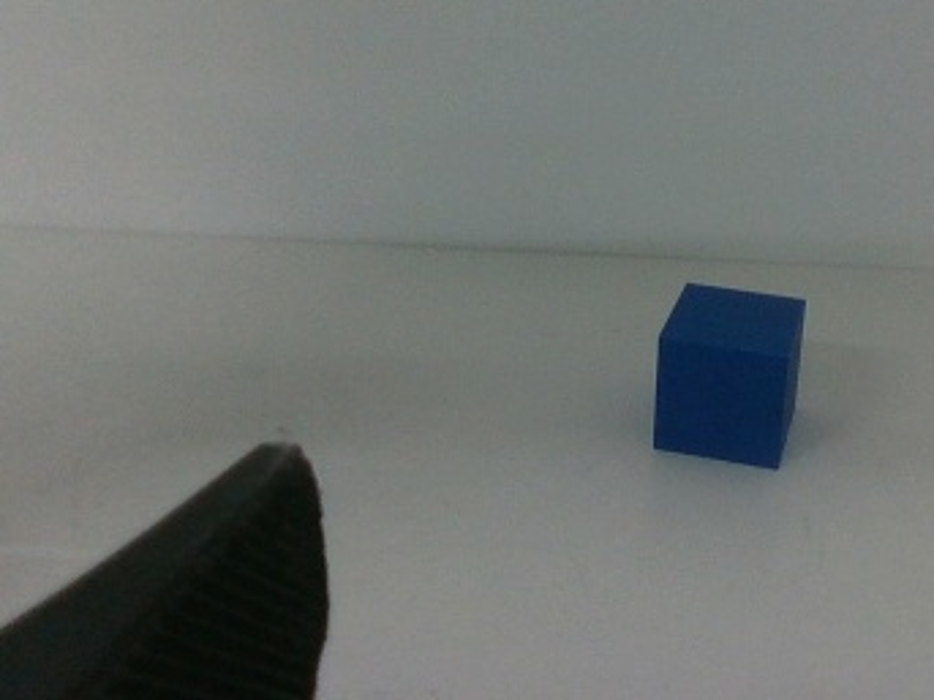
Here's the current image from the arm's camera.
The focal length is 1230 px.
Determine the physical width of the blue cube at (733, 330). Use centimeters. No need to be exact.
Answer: 5 cm
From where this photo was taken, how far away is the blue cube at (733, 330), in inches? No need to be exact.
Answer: 18 in
